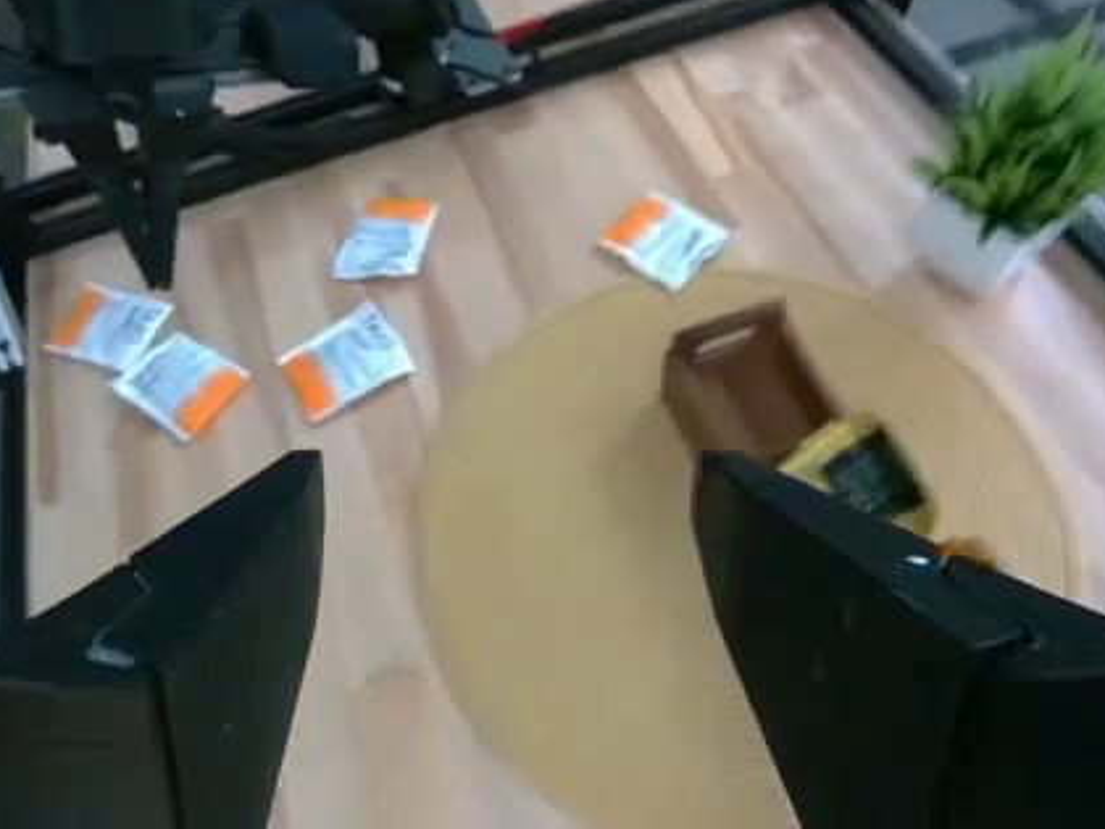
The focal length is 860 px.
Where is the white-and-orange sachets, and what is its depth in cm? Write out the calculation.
Pixel: (351, 361)
Edges: (292, 388), (399, 332)
Apparent size = √((399 − 292)² + (388 − 332)²) = 121 px
True size ≈ 8.4 cm
Depth = focal length × true size ÷ apparent size = 860 × 8.4 ÷ 121 = 59.7 cm
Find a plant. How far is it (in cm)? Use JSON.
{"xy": [1035, 132], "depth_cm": 46.4}
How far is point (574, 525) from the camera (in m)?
0.514
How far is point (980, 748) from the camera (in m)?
0.061
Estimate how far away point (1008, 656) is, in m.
0.061
